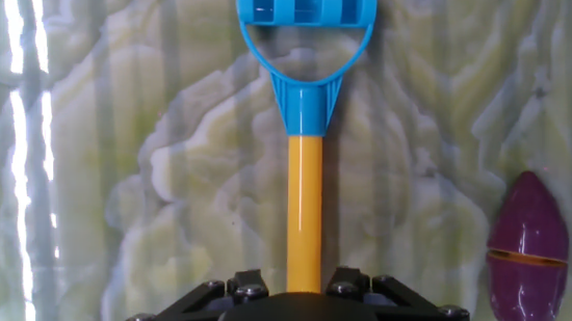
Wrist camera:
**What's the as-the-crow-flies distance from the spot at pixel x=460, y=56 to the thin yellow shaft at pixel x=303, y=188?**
12.4 cm

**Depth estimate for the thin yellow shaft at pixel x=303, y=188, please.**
26.1 cm

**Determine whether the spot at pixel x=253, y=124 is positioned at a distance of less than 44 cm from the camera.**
yes

